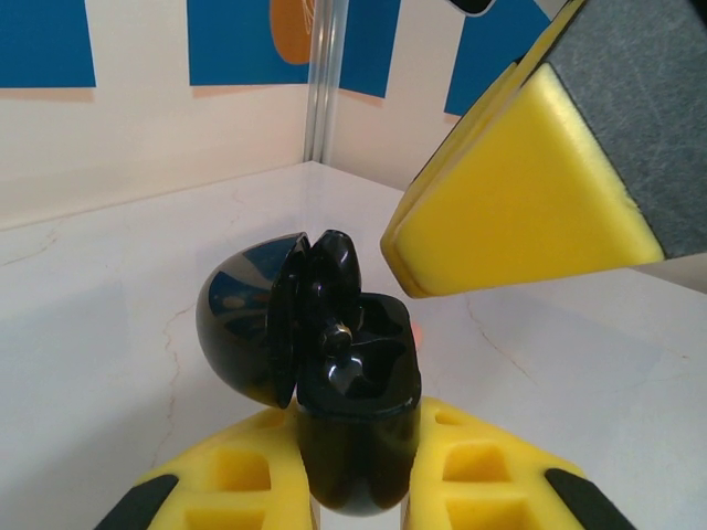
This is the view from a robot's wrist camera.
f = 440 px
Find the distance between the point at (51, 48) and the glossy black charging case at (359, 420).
approx. 541 mm
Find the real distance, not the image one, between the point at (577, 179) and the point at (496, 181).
approx. 12 mm
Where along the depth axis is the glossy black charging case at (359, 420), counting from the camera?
approx. 62 mm
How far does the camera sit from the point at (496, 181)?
approx. 69 mm
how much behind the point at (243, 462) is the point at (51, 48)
approx. 366 mm
